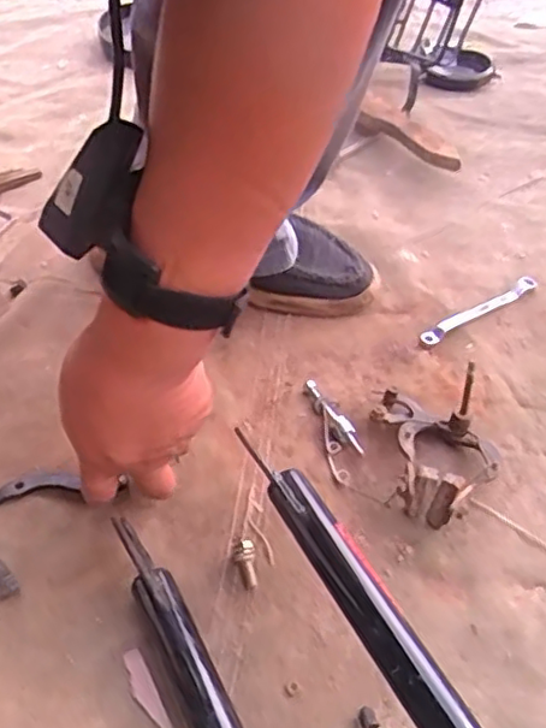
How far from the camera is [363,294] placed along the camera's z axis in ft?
2.15

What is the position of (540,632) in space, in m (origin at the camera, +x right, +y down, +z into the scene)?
(0.170, 0.170, 0.450)

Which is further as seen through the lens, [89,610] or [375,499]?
[375,499]

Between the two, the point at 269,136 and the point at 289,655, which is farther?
the point at 289,655

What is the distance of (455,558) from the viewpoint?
0.48 meters

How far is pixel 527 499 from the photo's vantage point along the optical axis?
1.703 ft

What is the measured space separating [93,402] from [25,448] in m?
0.18

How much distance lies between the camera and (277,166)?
325mm

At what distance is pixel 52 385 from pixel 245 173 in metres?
0.34

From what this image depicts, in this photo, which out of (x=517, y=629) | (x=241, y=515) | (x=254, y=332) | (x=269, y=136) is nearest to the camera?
(x=269, y=136)

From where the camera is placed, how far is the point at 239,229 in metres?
0.34

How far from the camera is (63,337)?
0.64 metres

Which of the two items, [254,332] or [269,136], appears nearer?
[269,136]

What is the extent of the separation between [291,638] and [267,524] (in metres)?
0.08

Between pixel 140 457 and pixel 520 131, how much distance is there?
2.263ft

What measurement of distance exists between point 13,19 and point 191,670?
997 millimetres

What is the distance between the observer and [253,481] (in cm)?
53.2

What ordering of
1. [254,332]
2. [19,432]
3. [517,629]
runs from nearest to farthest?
[517,629] → [19,432] → [254,332]

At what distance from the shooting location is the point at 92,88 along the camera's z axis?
967 mm

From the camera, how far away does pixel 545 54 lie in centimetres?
104.3

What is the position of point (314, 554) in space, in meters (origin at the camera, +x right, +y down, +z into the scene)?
(0.025, 0.114, 0.433)

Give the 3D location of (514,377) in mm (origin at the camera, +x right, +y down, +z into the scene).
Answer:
(202, 11, 603)

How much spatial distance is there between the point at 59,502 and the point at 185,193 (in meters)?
0.28
